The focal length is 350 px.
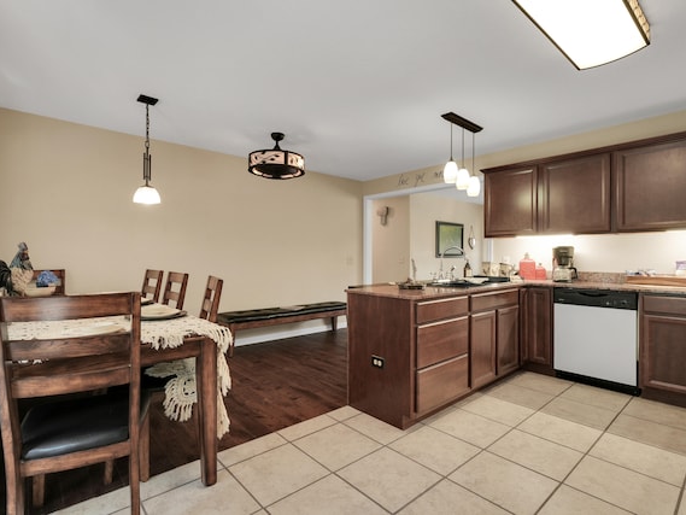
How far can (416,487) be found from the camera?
5.76ft

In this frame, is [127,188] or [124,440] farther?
[127,188]

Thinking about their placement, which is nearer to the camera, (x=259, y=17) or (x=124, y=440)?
(x=124, y=440)

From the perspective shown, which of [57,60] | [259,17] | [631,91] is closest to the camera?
[259,17]

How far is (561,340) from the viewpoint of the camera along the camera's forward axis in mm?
3288

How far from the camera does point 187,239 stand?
4.02 m

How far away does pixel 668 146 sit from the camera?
2.97 metres

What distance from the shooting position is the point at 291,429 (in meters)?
2.34

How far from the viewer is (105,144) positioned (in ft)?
11.4

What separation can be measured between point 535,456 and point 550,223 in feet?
8.01

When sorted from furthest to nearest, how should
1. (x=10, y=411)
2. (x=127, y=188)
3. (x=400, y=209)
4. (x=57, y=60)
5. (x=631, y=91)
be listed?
(x=400, y=209), (x=127, y=188), (x=631, y=91), (x=57, y=60), (x=10, y=411)

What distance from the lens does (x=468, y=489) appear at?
1.75 metres

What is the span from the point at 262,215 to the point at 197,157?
3.46ft

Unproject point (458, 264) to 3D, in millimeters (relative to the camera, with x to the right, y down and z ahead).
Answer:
(2408, 149, 7249)

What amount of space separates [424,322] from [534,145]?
282 cm

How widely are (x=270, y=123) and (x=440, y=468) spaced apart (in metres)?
3.08

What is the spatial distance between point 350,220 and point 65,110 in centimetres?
379

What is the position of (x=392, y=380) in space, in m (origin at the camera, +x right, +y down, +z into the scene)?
(0.34, 0.85, 2.41)

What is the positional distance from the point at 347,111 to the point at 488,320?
7.20ft

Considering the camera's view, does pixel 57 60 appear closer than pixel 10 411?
No

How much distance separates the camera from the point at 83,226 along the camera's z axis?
133 inches

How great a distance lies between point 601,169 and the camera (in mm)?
3313

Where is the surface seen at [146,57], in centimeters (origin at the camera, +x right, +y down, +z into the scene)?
(-127, -129, 223)
